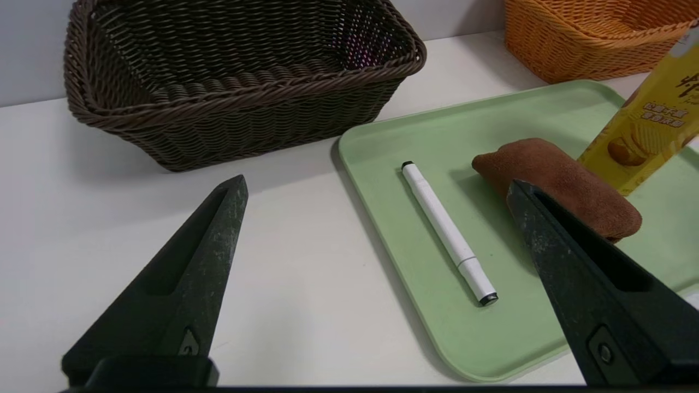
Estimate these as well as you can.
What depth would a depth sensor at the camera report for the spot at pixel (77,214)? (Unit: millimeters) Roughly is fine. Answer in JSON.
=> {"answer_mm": 311}
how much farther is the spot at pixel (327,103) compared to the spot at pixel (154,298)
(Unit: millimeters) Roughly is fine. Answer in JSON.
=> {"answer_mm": 252}
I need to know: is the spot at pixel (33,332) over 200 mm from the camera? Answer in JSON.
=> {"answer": true}
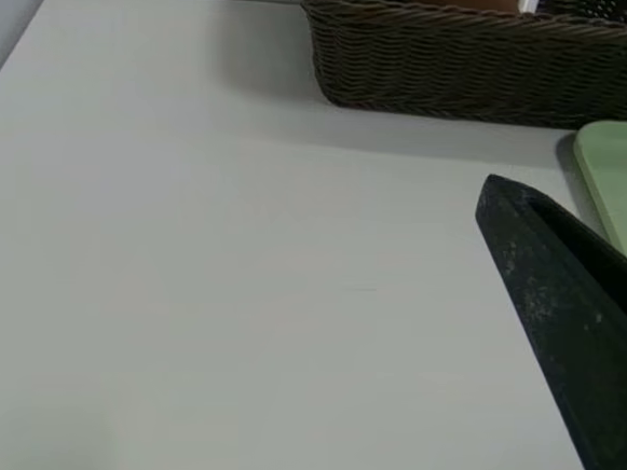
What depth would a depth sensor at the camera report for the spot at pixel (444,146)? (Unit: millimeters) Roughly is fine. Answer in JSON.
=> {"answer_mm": 517}
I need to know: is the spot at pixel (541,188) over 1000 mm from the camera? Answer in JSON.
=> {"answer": false}
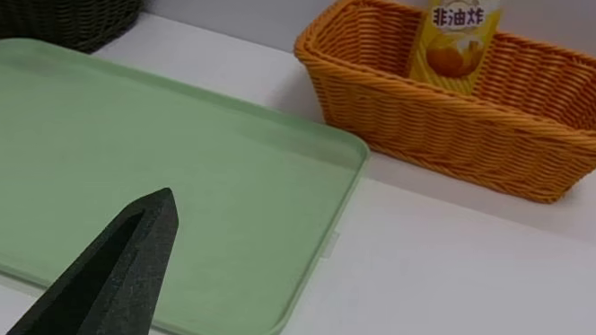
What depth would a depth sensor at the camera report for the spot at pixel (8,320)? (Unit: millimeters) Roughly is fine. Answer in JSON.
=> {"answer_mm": 342}
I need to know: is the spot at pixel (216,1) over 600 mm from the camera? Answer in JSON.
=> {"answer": true}
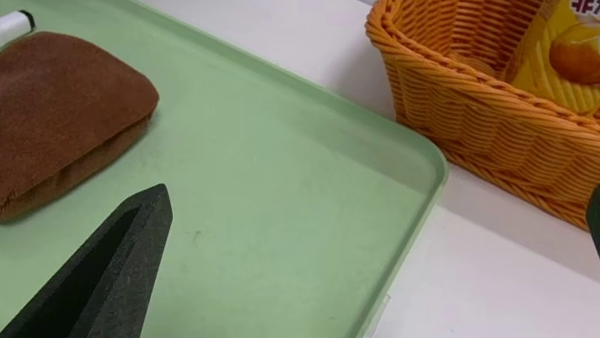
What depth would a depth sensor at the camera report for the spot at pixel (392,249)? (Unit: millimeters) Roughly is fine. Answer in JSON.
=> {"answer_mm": 322}
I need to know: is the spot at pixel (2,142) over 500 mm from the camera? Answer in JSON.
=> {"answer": false}
